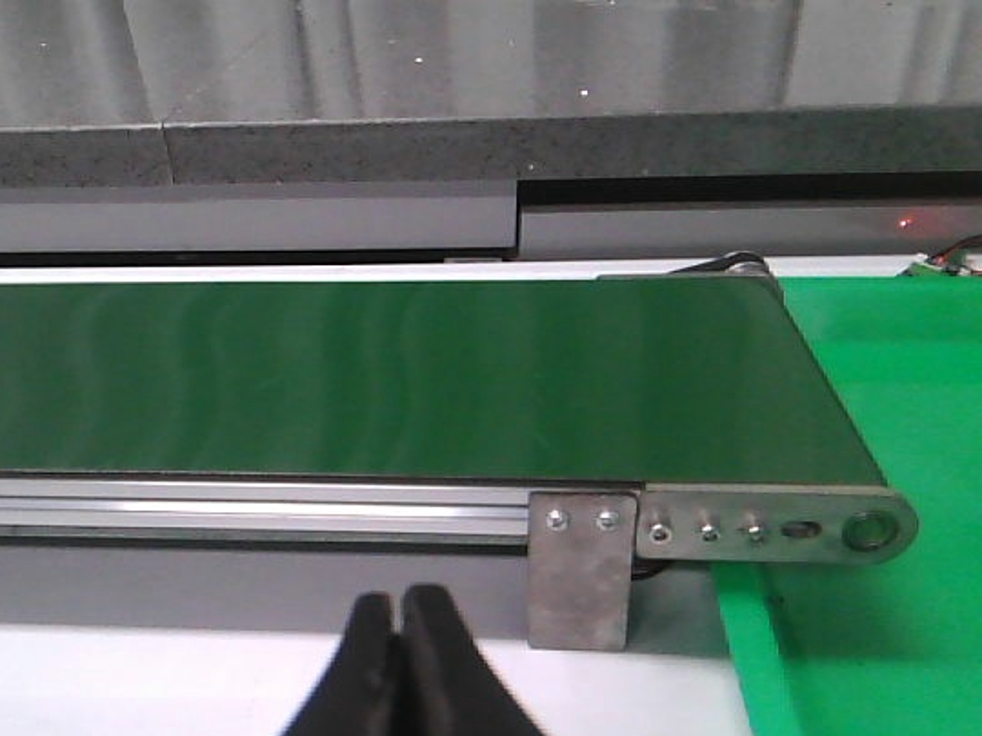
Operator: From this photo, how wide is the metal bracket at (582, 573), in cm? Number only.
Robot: 3.4
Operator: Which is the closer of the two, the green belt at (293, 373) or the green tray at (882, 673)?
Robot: green tray
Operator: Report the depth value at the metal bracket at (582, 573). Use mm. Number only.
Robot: 296
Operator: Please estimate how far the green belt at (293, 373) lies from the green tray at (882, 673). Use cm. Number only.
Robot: 23.3
